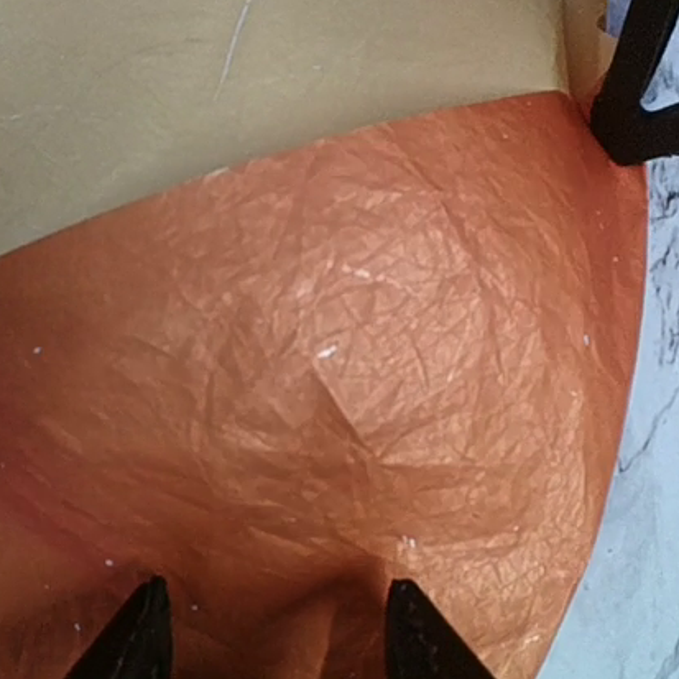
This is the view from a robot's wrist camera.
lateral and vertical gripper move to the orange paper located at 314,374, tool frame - 0.7 centimetres to the right / 3.3 centimetres up
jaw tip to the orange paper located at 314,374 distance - 4.5 centimetres
